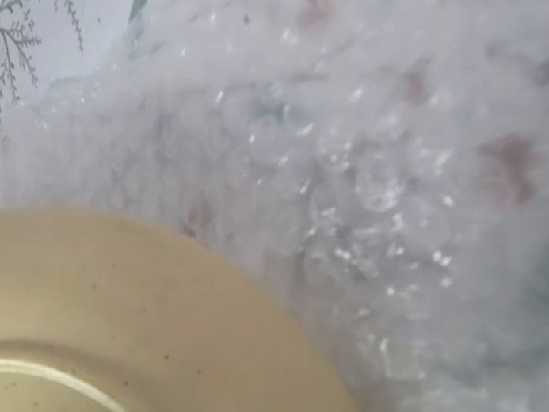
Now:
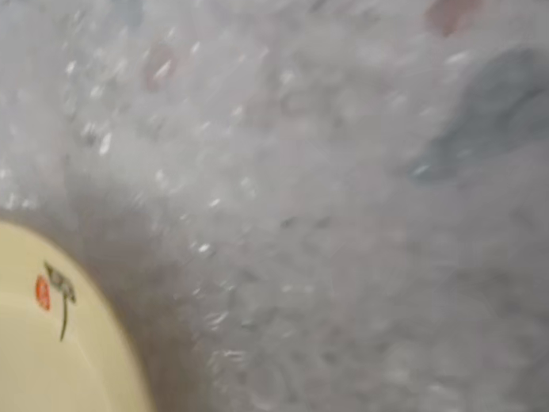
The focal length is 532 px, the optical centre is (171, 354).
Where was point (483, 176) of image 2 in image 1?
[535, 383]
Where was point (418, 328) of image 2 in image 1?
out of view
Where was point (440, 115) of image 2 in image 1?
[480, 298]
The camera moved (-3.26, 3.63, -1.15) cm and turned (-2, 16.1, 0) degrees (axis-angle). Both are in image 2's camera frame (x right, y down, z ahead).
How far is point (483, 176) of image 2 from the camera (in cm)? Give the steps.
Match in image 1: (535, 383)
Lens distortion: small, but non-square pixels can throw off triangulation
Estimated depth ≈ 11.2 cm
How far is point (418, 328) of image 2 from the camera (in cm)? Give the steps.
Match in image 1: out of view, so can't triangulate
Estimated depth ≈ 12.0 cm
